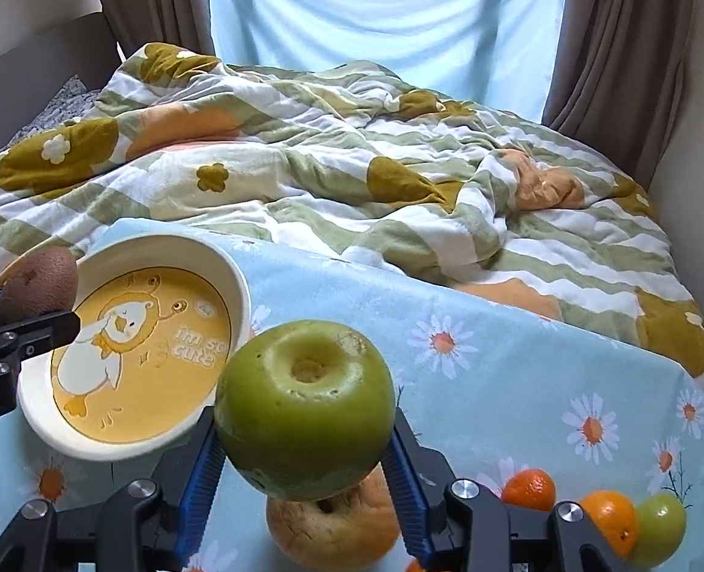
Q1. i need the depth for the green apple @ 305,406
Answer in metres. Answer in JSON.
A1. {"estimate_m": 0.087}

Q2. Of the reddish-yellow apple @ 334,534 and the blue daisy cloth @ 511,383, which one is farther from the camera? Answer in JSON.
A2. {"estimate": "blue daisy cloth"}

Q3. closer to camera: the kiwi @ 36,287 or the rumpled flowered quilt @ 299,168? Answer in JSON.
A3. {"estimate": "kiwi"}

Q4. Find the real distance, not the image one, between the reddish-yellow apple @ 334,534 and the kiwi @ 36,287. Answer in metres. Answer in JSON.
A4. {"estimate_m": 0.188}

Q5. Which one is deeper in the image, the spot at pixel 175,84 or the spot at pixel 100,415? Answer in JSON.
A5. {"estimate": "spot at pixel 175,84"}

